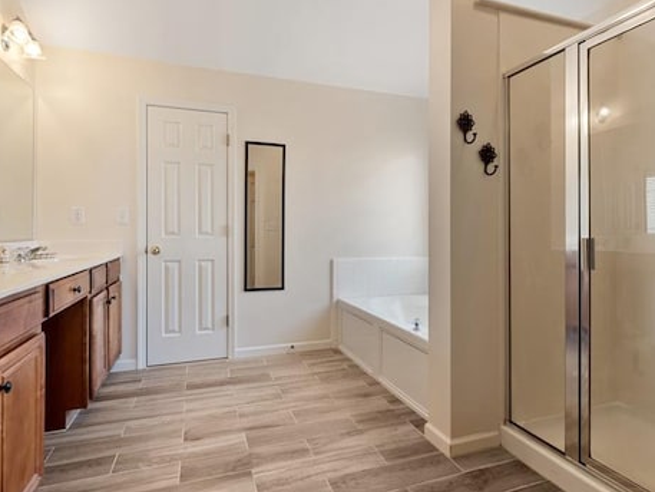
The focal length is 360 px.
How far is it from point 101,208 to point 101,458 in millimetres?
1709

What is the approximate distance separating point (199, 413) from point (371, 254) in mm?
1996

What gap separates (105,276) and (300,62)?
219 cm

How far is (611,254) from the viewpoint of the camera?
190cm

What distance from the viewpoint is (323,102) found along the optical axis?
10.5ft

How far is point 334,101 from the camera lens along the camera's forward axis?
3223 millimetres

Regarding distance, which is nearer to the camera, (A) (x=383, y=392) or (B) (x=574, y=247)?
(B) (x=574, y=247)

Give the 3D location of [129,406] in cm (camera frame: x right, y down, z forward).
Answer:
(-119, 96, 216)

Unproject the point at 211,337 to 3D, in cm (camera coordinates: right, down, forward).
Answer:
(-95, 74, 293)

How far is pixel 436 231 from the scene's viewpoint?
1.79 metres

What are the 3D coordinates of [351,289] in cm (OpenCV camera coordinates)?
(22, 39, 334)

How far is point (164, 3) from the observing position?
7.74 ft

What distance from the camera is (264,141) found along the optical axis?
3020mm

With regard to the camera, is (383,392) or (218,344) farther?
(218,344)

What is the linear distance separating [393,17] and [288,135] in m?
1.20

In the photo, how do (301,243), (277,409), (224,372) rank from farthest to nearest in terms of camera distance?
(301,243) → (224,372) → (277,409)

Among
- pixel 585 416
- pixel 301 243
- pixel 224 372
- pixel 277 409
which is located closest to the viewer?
pixel 585 416

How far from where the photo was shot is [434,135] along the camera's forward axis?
178 centimetres

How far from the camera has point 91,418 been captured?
2.01 metres

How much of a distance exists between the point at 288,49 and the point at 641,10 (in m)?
2.21

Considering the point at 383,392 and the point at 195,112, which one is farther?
the point at 195,112

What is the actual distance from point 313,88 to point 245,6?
0.86 metres

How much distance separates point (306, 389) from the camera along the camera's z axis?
7.93 ft
